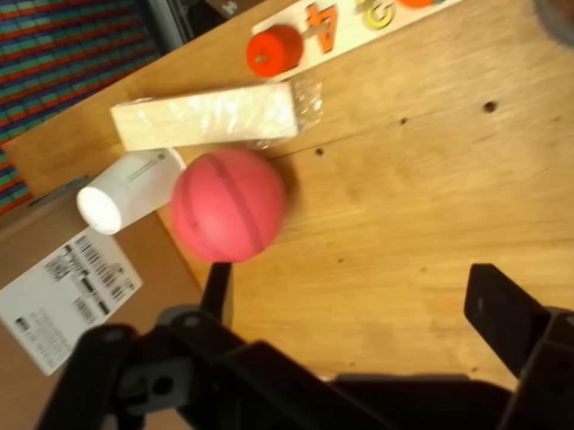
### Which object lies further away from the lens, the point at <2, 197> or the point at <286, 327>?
point at <2, 197>

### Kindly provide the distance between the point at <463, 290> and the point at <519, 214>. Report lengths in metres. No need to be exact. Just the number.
0.11

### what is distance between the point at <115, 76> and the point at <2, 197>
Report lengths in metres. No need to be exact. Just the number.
0.46

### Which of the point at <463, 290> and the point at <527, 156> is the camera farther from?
point at <463, 290>

